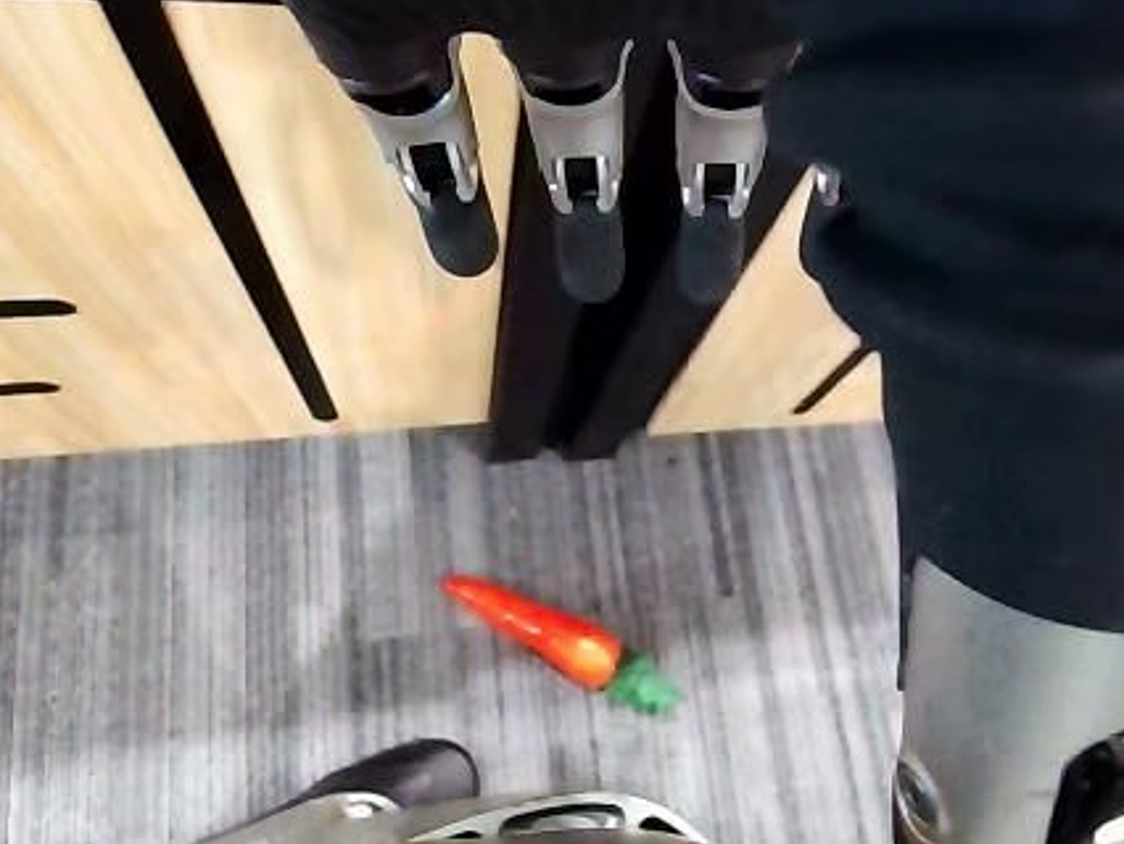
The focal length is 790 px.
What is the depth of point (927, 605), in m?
0.10
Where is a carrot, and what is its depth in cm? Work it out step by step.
Position in the image: (568, 642)
Endpoints: (445, 583), (676, 699)
Size in pixels = √((676 − 445)² + (699 − 583)²) = 258 px
True size ≈ 21.0 cm
Distance = focal length × true size / size in pixels = 790 × 21.0 / 258 = 64.3 cm
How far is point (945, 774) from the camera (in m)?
0.11
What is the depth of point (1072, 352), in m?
0.06
